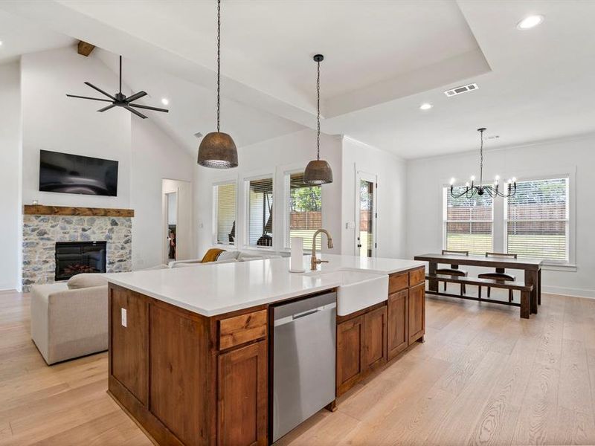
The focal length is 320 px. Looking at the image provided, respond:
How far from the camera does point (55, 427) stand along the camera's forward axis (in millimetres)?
1986

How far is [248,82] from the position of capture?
3575mm

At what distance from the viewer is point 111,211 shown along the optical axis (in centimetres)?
675

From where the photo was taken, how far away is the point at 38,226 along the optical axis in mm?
5836

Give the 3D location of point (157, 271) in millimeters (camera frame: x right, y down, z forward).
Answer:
(-1116, 386, 2519)

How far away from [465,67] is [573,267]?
448 centimetres

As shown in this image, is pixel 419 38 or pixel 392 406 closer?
pixel 392 406

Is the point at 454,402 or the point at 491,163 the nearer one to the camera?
the point at 454,402

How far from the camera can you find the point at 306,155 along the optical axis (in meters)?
5.92

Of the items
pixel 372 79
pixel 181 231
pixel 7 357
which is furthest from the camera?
pixel 181 231

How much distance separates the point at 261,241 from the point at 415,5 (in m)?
5.03

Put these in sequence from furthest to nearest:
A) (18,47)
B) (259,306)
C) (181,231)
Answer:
1. (181,231)
2. (18,47)
3. (259,306)

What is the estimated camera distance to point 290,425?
6.11 feet

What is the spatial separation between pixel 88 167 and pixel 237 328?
6.55 metres

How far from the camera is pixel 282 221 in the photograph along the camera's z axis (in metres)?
6.41

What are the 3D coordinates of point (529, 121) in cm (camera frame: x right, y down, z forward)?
(339, -149, 484)

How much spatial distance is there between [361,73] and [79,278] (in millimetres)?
3772

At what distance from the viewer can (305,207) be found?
609 centimetres

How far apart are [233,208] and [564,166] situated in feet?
21.3

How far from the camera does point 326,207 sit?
569 cm

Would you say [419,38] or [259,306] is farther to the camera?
[419,38]

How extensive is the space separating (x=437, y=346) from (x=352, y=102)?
3.18 metres

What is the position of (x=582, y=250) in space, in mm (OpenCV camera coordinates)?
(4829, 472, 5631)
